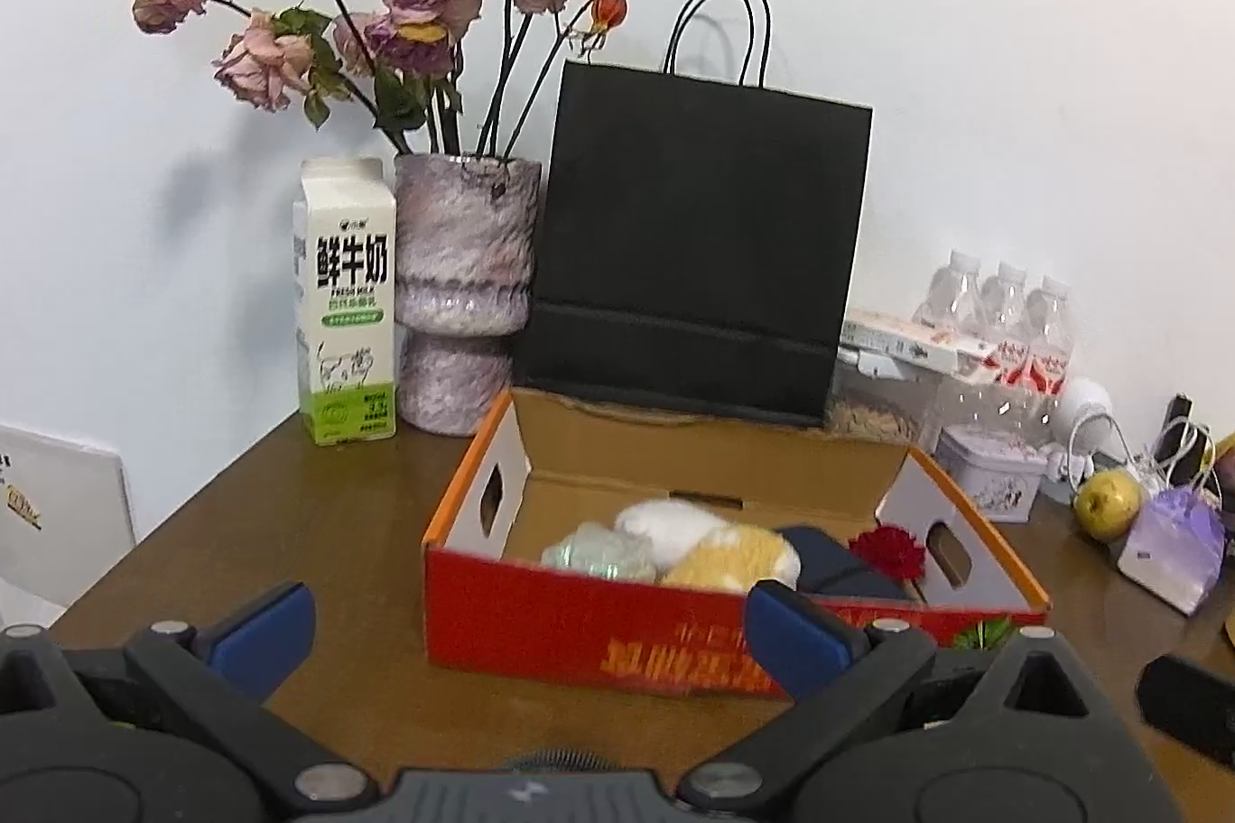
<question>Is the 7 inches finger gap wide enough to fit the milk carton @ column 345, row 211? True or false?</question>
<answer>True.</answer>
<question>Compared to the red cardboard box @ column 551, row 464, is the milk carton @ column 345, row 211 more to the left or to the right in this photo?</question>
<answer>left</answer>
<question>If the apple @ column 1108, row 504 were picked up and set down at the red cardboard box @ column 551, row 464, which way would it have moved across the image: left or right?</question>
<answer>left</answer>
<question>To land on the milk carton @ column 345, row 211, should the red cardboard box @ column 551, row 464 move up or down on screen?</question>
<answer>up</answer>
<question>Answer up or down. In the frame, which way is the apple from the milk carton @ column 345, row 211?</question>
<answer>down</answer>
